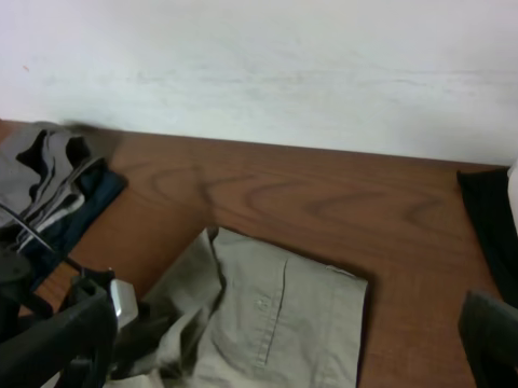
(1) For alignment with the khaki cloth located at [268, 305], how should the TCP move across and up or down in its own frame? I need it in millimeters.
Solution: 24 mm to the left and 252 mm down
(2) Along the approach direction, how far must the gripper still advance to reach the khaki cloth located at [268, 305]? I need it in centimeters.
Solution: 28.2 cm
